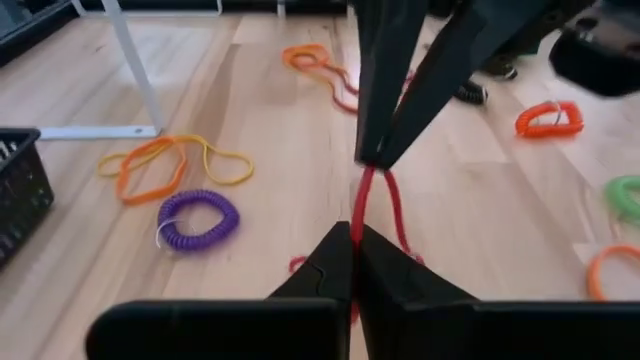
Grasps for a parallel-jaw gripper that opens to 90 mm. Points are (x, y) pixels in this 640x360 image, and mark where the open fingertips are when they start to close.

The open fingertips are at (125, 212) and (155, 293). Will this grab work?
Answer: No

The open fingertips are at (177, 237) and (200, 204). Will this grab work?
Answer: No

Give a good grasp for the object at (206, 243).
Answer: [[158, 261], [230, 189]]

